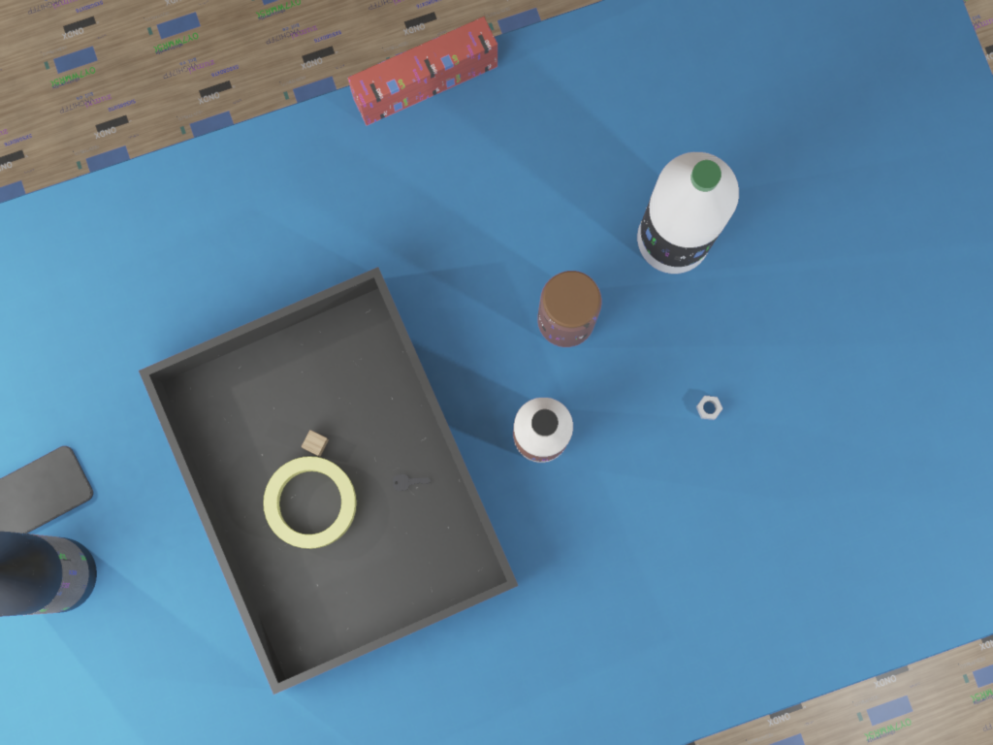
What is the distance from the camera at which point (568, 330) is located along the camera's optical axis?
6.037 ft

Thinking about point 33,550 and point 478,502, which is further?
point 478,502

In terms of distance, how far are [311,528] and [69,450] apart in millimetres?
301

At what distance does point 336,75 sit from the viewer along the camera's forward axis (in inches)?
113.71

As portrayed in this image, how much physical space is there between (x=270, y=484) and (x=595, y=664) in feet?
1.424

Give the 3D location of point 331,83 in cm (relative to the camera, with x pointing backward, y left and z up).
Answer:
(-288.6, 29.0, 50.5)

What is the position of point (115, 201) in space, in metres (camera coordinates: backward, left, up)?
(-1.993, 0.460, 0.207)

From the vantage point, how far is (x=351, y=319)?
1.971m

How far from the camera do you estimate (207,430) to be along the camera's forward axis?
195.4 cm

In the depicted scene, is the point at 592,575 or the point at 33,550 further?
the point at 592,575

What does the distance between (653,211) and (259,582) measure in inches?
24.77

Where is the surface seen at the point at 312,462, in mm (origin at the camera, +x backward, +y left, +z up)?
(-1926, 215, -105)

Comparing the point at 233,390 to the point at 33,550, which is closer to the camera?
the point at 33,550

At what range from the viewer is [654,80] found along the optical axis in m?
2.012

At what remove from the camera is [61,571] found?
177.8 centimetres

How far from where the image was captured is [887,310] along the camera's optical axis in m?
1.976

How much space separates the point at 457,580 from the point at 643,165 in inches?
21.55

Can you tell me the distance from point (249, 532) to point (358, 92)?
53.0 centimetres

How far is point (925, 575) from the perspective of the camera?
1.936 meters

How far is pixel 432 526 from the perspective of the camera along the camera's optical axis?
1940 millimetres

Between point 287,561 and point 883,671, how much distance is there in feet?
2.325
